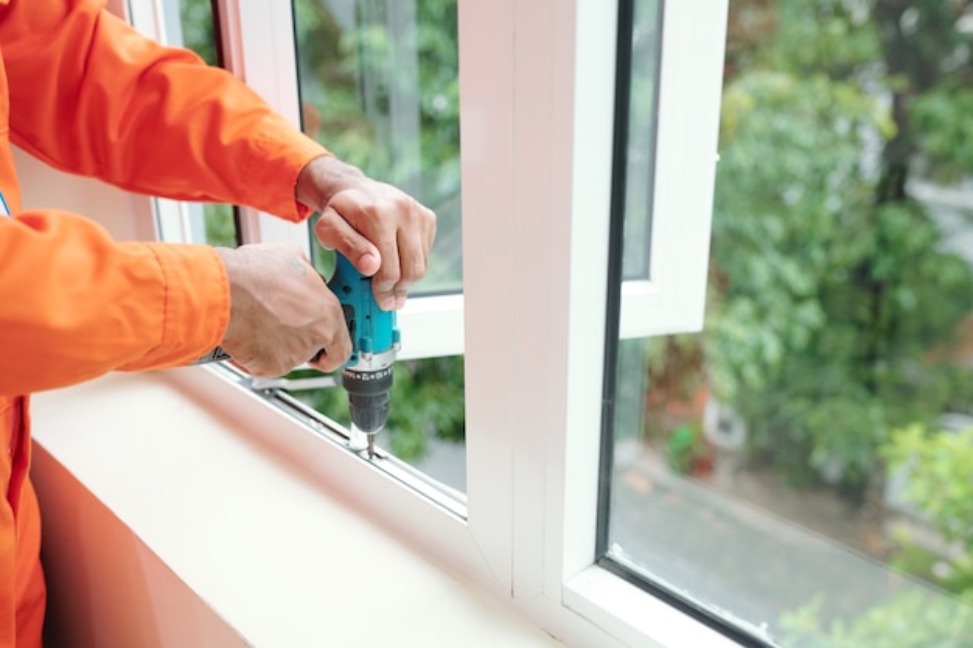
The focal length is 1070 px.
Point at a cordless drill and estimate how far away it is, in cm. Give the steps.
Location: (366, 350)
Edges: (342, 255), (373, 456)
Size in pixels = √((373 - 342)² + (456 - 255)²) = 203 px
Real size ≈ 18.0 cm
Depth = focal length · real size / size in pixels = 1070 · 18.0 / 203 = 94.9 cm
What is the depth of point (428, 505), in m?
1.040
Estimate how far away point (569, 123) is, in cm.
80.8
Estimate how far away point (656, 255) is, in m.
1.116
